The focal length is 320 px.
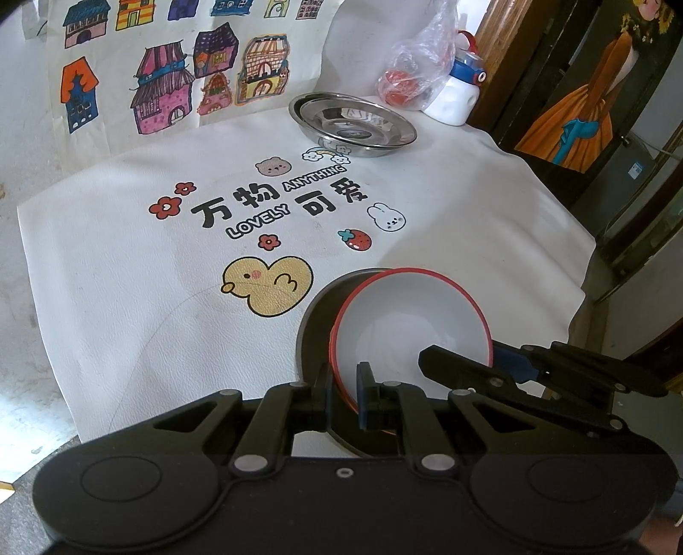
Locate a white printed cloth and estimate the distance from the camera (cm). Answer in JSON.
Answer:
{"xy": [171, 299], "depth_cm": 21.0}

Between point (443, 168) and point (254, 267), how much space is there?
1.057 ft

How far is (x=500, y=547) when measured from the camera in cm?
3.5

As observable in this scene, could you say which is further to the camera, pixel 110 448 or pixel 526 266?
pixel 526 266

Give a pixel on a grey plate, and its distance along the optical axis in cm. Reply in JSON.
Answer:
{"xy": [316, 312], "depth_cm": 18.0}

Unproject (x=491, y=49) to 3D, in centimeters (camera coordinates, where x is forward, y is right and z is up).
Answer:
(45.8, 30.3, 50.3)

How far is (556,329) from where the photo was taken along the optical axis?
306 mm

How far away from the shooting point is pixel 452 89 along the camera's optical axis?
1.543 ft

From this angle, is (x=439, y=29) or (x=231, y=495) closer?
(x=231, y=495)

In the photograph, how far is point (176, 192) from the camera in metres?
0.27

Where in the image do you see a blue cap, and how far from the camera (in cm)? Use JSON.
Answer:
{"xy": [466, 72], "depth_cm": 44.2}

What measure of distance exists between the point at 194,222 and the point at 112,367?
143 mm

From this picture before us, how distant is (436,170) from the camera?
1.363 feet

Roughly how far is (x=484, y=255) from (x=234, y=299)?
0.27 metres

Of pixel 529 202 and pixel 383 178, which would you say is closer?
pixel 383 178

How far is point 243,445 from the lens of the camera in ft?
0.21

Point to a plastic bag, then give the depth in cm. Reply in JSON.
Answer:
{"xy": [410, 81], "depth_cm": 46.0}

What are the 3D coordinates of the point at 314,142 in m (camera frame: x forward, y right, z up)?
(0.371, -0.037, 0.192)

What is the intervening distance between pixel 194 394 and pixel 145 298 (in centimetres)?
8.3

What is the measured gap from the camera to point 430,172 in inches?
16.00

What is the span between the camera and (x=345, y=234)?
11.53 inches
